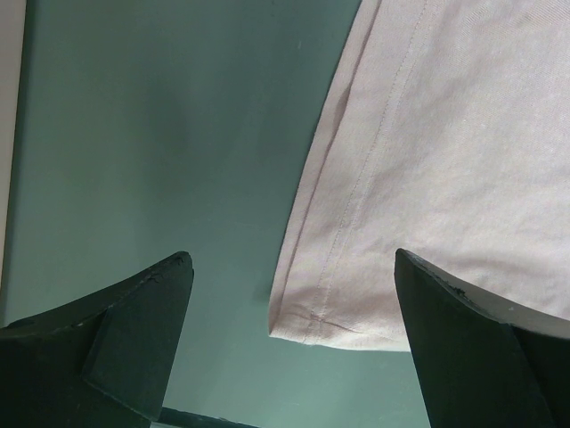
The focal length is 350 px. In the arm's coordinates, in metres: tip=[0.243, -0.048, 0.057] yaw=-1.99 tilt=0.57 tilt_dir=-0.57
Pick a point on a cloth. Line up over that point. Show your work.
Cloth: pixel (438, 160)
Going straight down, the gripper lands at: (285, 225)
Offset right in the picture ~ 0.081 m
Offset up in the picture ~ 0.034 m
Picture right, in the arm's axes = (cos(yaw), sin(yaw)) = (cos(-1.99), sin(-1.99)) = (-0.407, -0.913)
Picture up, in the arm's axes = (-sin(yaw), cos(yaw)) = (0.913, -0.407)
Move = offset right * picture right + offset up * picture up = 0.081 * (-0.407, -0.913) + 0.034 * (0.913, -0.407) = (-0.002, -0.088) m
New position = tip + move = (0.243, -0.048) + (-0.002, -0.088) = (0.241, -0.136) m
Distance to move = sqrt((-0.002)**2 + (-0.088)**2) = 0.088 m
Lined up before the move (within 0.02 m)? 0.088 >= 0.02, so no
